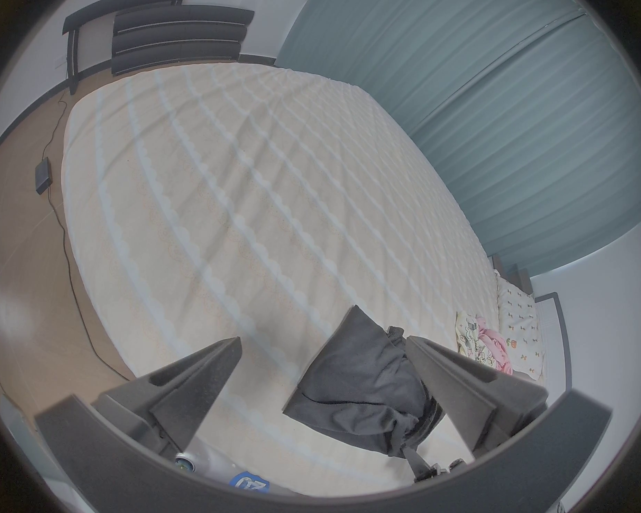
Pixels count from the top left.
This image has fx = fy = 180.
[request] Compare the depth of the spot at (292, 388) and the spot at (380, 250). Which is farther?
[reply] spot at (380, 250)
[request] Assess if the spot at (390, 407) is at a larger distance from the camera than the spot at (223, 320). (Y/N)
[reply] Y
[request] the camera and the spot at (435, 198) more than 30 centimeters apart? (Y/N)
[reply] Y
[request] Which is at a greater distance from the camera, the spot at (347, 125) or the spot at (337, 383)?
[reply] spot at (347, 125)
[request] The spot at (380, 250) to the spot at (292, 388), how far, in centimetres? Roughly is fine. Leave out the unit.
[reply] 30
